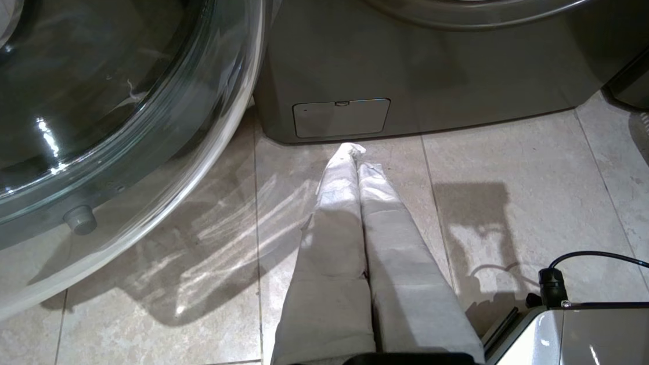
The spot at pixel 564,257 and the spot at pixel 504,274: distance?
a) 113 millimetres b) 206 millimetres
a

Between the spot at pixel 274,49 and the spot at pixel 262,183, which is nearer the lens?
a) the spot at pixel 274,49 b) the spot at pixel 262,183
a

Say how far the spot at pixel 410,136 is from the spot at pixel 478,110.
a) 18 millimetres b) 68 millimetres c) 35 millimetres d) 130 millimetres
d

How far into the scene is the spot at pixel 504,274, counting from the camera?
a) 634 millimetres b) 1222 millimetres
a

